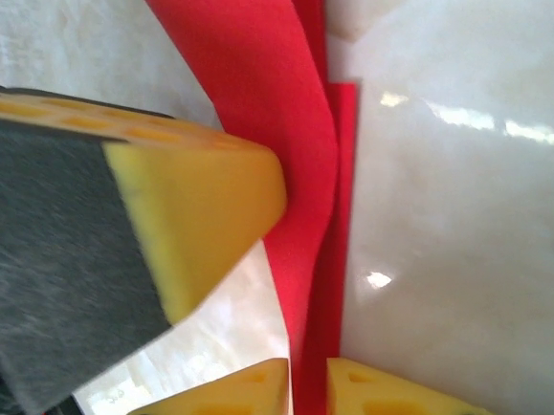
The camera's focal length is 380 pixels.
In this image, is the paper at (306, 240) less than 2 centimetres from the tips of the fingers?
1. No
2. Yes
1. No
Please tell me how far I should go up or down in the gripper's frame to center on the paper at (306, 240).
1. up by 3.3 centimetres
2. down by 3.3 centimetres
1. up by 3.3 centimetres
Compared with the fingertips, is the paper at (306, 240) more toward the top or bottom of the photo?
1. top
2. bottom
1. top
